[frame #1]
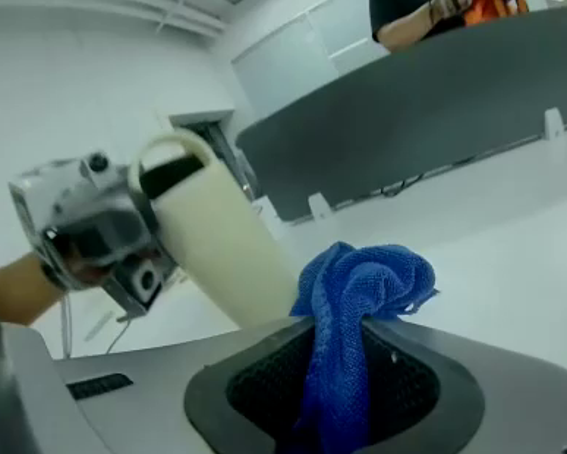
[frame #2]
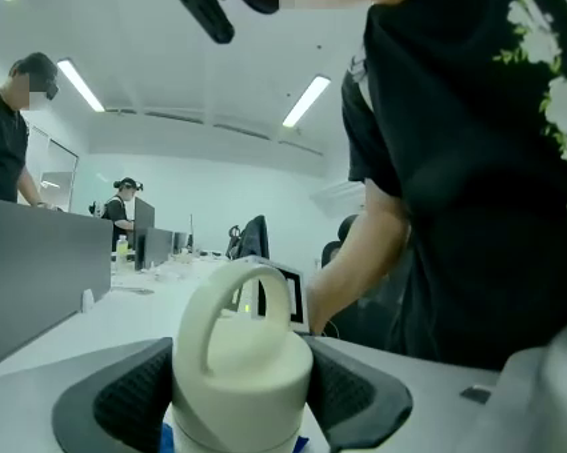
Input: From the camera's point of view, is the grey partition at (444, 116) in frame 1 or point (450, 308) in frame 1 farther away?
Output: grey partition at (444, 116) in frame 1
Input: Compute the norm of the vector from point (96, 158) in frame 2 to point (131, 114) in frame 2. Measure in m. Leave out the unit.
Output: 1.11
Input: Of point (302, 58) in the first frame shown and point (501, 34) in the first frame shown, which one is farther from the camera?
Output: point (302, 58) in the first frame shown
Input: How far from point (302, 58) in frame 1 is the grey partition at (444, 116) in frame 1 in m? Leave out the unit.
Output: 2.54
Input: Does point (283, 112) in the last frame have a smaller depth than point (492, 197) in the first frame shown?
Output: no
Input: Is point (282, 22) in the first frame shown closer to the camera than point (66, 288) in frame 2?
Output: no
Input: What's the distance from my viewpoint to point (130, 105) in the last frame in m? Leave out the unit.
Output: 2.73
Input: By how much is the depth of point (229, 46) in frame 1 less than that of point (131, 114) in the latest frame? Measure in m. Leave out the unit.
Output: 0.55
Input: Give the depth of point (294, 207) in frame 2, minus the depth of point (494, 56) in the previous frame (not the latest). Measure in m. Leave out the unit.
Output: 3.81
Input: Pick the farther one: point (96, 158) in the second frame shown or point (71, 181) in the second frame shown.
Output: point (96, 158) in the second frame shown
